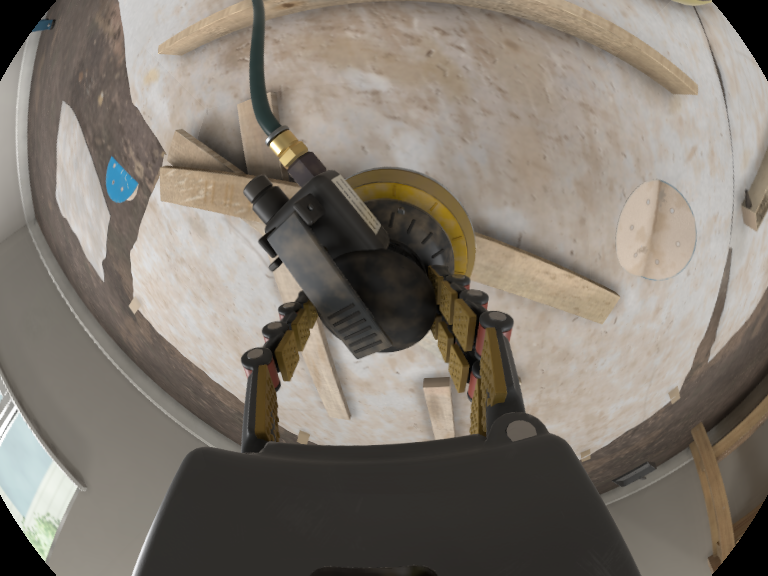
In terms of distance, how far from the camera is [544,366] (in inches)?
15.31

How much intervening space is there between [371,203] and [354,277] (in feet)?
0.214

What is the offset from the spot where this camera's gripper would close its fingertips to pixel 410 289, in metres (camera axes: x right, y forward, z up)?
(0.021, -0.024, 0.012)

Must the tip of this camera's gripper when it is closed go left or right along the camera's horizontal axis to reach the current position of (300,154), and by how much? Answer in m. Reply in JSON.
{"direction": "left", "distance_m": 0.040}

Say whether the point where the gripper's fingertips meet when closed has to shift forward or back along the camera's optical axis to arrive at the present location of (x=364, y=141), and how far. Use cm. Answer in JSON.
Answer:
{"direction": "forward", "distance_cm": 9.2}

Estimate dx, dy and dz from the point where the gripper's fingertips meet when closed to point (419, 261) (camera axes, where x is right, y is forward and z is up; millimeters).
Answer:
(31, 9, 31)

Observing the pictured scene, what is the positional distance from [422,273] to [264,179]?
11.5 centimetres

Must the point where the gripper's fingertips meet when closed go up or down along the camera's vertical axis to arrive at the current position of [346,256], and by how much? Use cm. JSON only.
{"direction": "up", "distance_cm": 3.1}

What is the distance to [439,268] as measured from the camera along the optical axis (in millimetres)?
167

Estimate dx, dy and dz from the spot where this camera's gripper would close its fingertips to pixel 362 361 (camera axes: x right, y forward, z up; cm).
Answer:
(-3.1, 28.7, -11.8)

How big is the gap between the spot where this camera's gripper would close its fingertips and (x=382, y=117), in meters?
0.211

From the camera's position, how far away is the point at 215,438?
40.12 inches

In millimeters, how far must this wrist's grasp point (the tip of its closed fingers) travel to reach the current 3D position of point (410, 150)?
189

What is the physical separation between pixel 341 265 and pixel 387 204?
6.1 centimetres

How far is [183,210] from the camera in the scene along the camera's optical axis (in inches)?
13.86

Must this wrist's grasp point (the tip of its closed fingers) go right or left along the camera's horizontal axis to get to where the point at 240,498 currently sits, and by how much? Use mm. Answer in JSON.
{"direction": "left", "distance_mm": 19}

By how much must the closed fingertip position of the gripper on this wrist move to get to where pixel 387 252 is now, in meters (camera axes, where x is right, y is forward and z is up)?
(0.009, -0.024, 0.033)

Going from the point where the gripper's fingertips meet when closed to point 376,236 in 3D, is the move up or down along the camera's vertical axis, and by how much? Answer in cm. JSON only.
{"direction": "up", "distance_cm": 4.3}

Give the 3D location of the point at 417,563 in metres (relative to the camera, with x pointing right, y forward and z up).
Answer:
(0.005, 0.023, -0.041)

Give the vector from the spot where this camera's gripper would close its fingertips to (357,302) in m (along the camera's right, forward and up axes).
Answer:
(-0.007, -0.035, 0.006)
